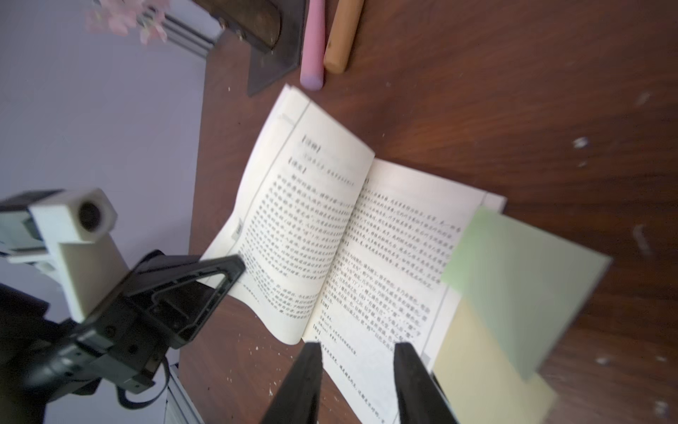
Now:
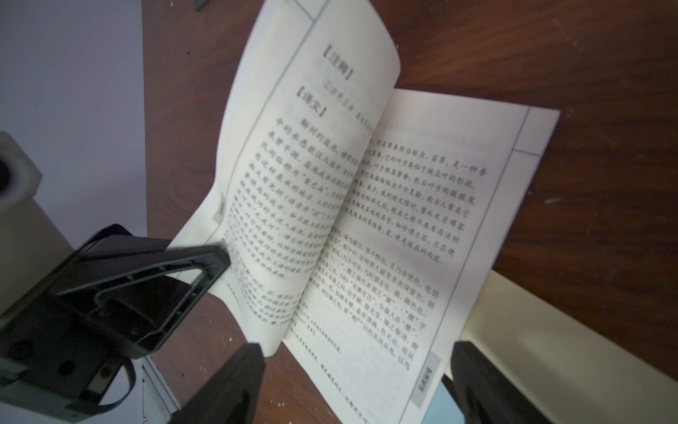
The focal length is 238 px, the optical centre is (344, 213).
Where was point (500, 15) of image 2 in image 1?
[440, 124]
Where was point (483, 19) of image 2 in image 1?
[431, 125]
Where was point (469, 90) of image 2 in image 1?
[425, 165]
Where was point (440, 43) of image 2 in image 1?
[408, 136]
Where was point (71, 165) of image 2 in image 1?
[140, 204]
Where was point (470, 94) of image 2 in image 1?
[425, 167]
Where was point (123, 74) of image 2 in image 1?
[185, 136]
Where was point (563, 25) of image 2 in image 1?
[470, 133]
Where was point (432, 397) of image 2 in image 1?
hidden
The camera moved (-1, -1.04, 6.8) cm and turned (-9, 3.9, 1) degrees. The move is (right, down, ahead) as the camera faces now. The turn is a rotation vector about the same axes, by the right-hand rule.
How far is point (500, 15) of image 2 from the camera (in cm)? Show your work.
Match in image 1: (440, 124)
Lens distortion: small, but non-square pixels can throw off triangulation
Depth ≈ 10.5 cm
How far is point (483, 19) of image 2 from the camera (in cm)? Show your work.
Match in image 1: (431, 125)
Lens distortion: small, but non-square pixels can throw off triangulation
Depth ≈ 10.9 cm
